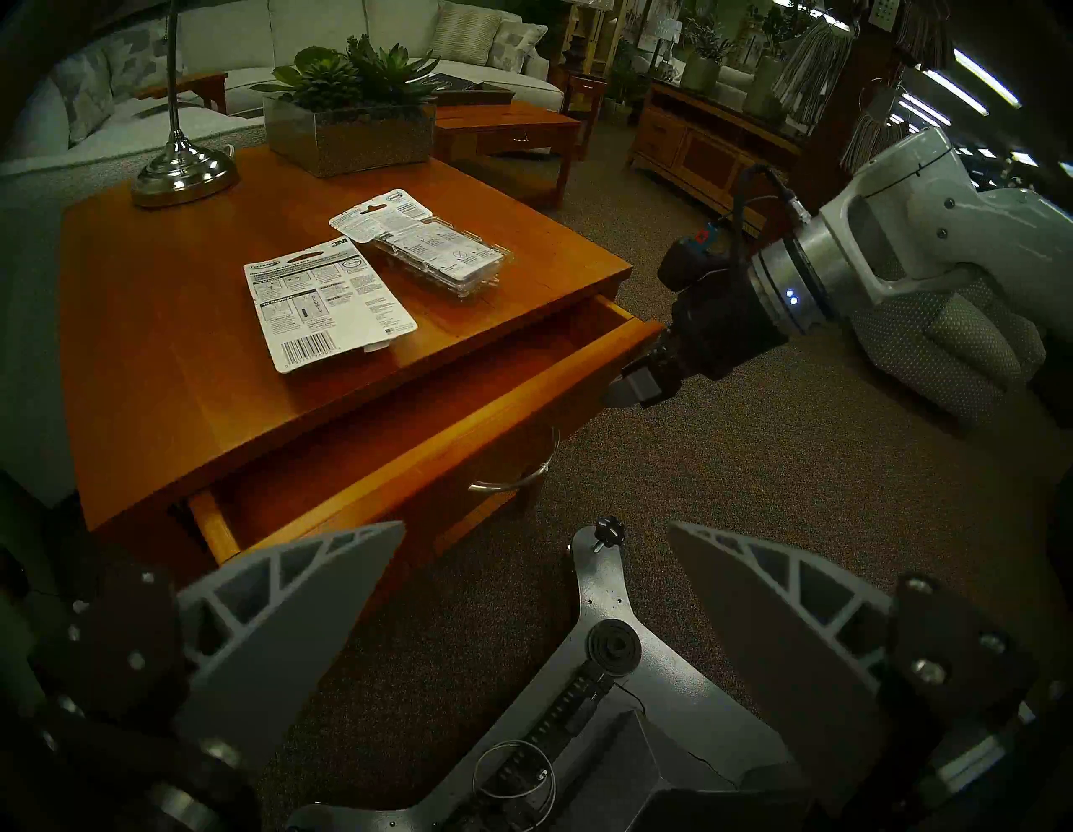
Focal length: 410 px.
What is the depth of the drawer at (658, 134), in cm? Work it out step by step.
Real size ≈ 33.6 cm
Opposite edges: (650, 158), (666, 114)
Size in the image = √((666 − 650)² + (158 − 114)²) = 47 px
Depth = focal length × real size ÷ size in the image = 410 × 33.6 ÷ 47 = 293.1 cm
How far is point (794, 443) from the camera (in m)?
1.295
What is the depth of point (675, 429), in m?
1.226
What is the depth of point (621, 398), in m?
0.352
